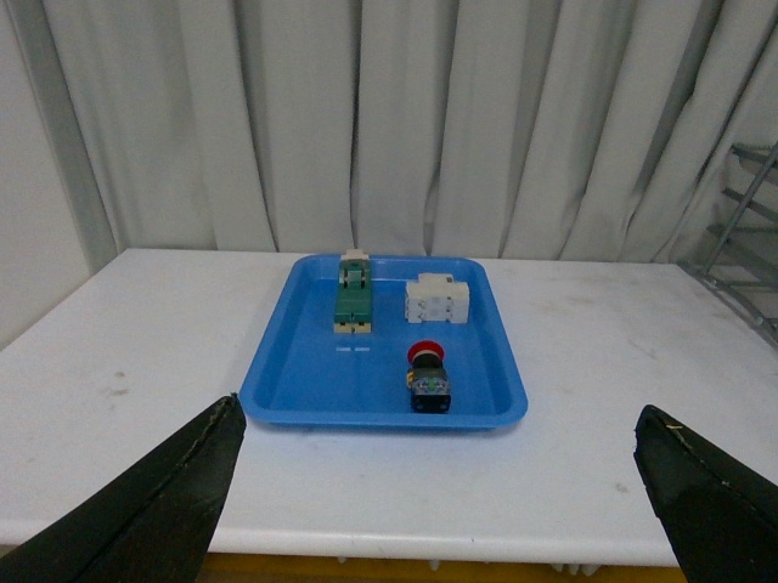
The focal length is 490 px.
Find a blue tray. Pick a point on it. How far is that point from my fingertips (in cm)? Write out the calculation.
Where the fingertips would meet: at (431, 400), depth: about 10.2 cm
Blue tray: at (311, 375), depth: about 51.7 cm
Ahead = object depth - fingertip depth = 51.7 - 10.2 = 41.5 cm
Right of the fingertips: about -9.1 cm
Down from the fingertips: about 6.1 cm
Total distance = sqrt(ahead^2 + right^2 + down^2) = sqrt(41.5^2 + (-9.1)^2 + 6.1^2) = 42.9 cm
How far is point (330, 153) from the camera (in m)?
0.667
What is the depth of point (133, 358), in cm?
54.5
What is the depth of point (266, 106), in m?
0.638
